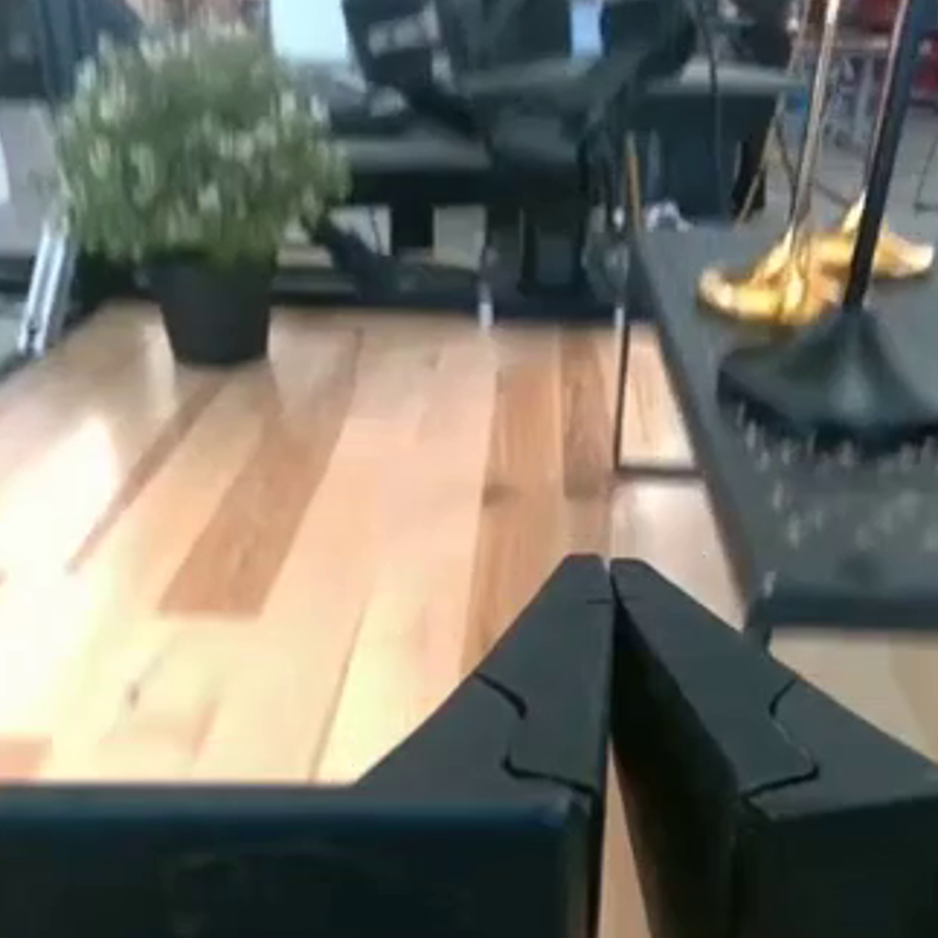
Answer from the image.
Q: Please say whether the green potted plant is narrow enough for gripper fingers that open to 8.1cm.
[A] No [B] Yes
A: A
Q: If the camera stays put, does the green potted plant need to go right or left to end up horizontally centred?
[A] left [B] right
A: B
